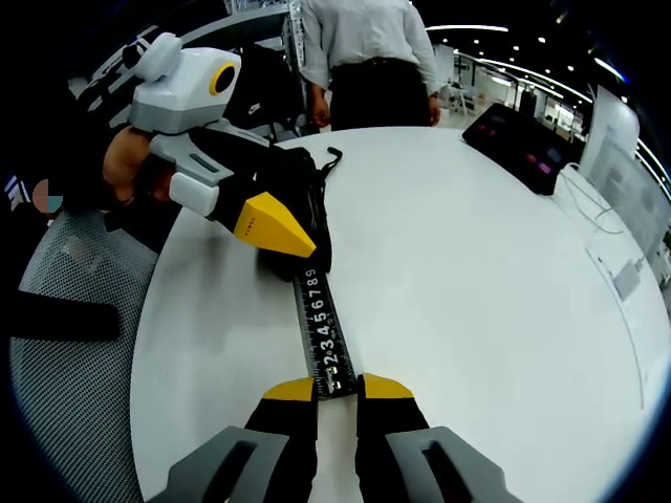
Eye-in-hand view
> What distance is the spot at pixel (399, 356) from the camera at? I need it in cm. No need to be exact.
14 cm
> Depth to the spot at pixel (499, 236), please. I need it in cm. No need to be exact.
20 cm
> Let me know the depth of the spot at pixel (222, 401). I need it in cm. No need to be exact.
12 cm
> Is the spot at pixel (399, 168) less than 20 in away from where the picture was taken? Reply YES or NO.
YES
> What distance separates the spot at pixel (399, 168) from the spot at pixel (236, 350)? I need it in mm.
310 mm
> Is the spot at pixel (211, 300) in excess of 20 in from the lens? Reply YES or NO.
NO
